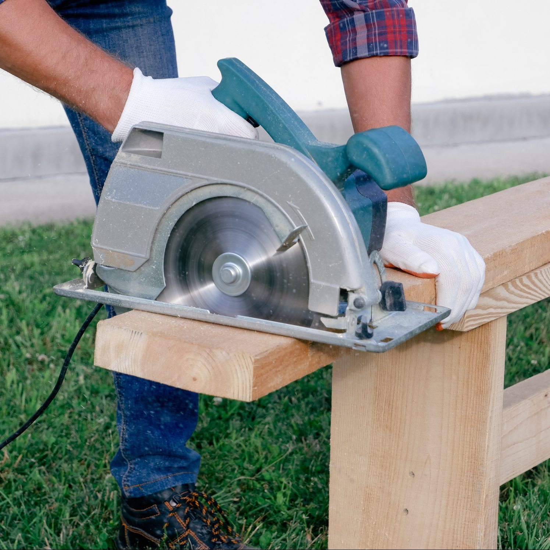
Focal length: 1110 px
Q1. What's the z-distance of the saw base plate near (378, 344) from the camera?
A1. Close to 80.7 cm.

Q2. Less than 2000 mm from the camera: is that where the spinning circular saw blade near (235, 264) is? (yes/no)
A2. yes

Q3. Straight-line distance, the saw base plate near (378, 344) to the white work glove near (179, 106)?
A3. Straight line: 27.9 cm.

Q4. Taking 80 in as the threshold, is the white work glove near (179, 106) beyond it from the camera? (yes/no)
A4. no

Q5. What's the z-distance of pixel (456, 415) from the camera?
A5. Depth: 105.2 cm.

